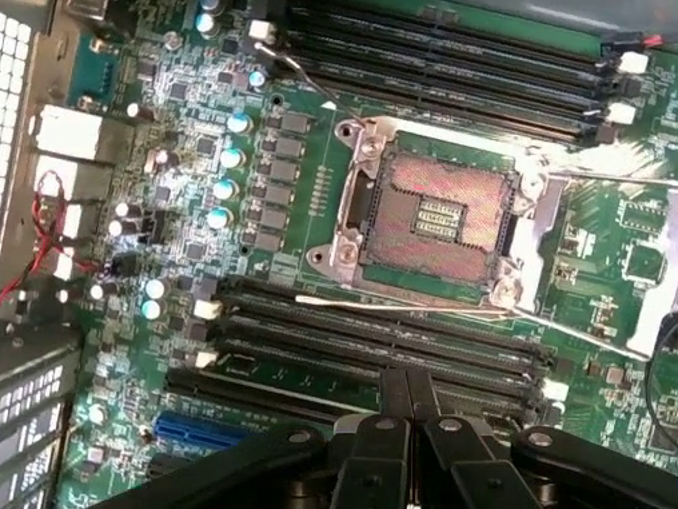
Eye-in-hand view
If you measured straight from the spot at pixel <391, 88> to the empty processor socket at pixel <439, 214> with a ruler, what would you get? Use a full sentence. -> From the spot at pixel <391, 88> to the empty processor socket at pixel <439, 214> it is 57 mm.
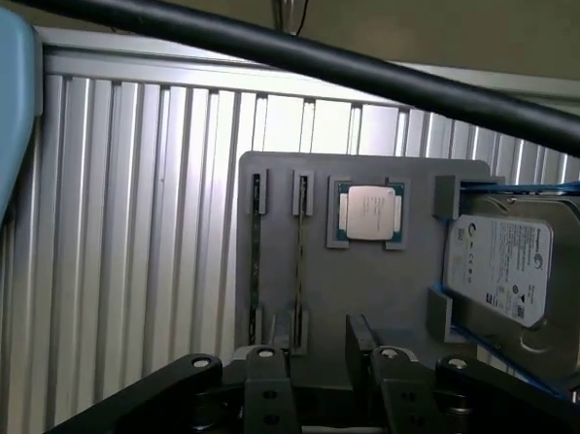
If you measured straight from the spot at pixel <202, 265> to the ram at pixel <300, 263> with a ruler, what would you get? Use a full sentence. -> From the spot at pixel <202, 265> to the ram at pixel <300, 263> it is 83 mm.
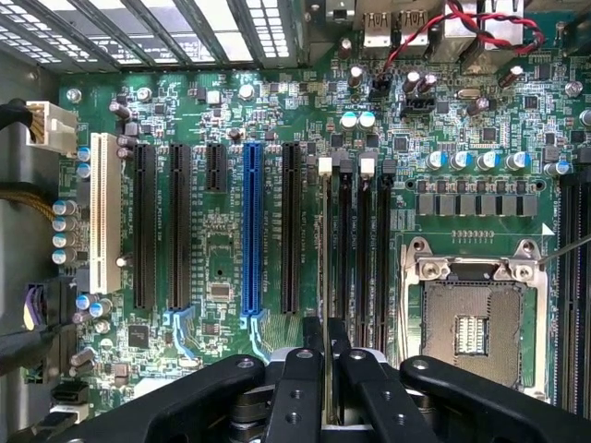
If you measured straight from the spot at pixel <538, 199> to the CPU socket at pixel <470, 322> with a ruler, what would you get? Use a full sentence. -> From the spot at pixel <538, 199> to the CPU socket at pixel <470, 322> it is 74 mm.
